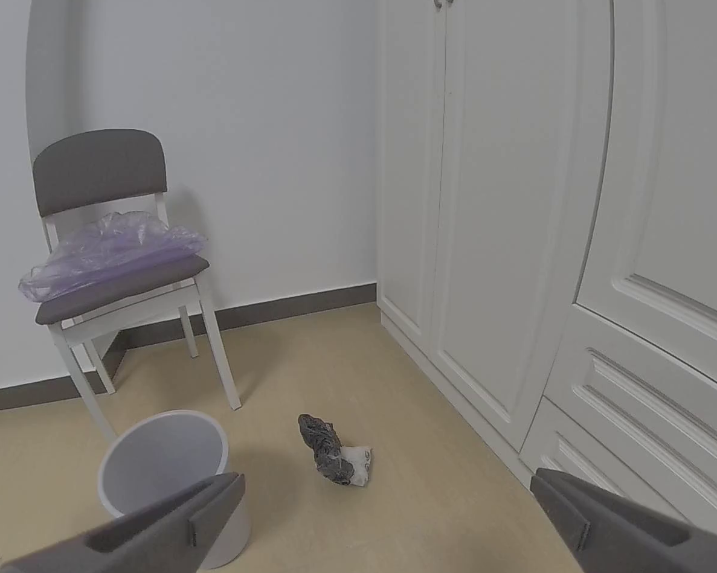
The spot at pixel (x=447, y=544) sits 46.0 cm from the camera.
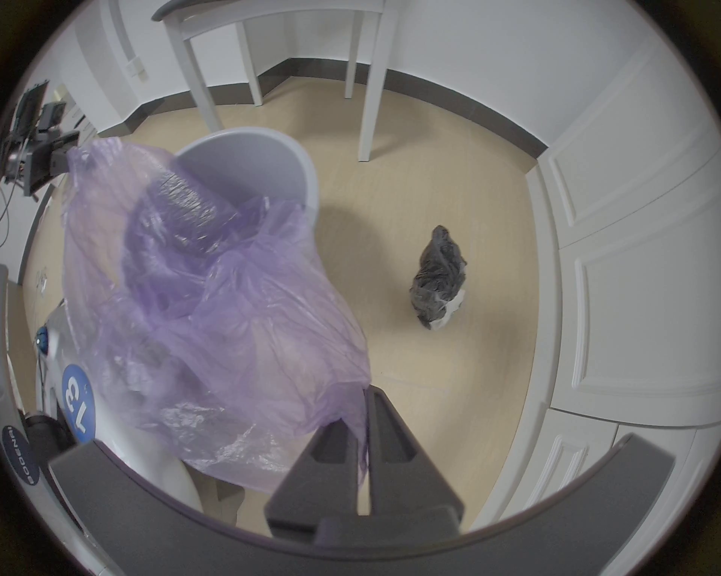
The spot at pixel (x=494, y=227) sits 46.6 cm from the camera.
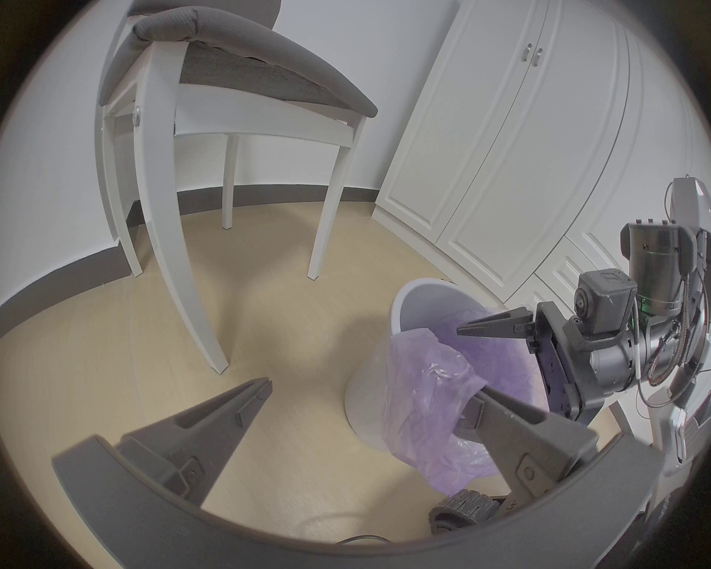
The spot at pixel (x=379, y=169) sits 111.7 cm from the camera.
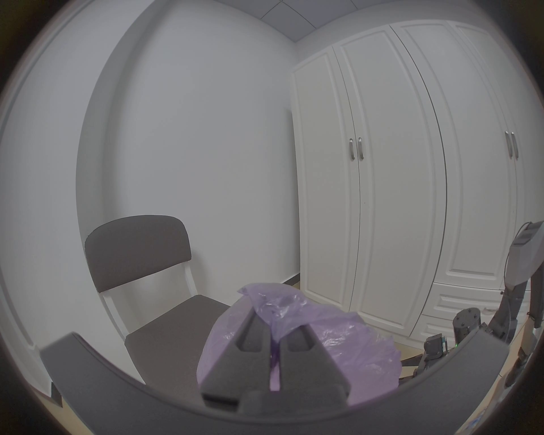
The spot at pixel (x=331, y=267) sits 83.6 cm from the camera.
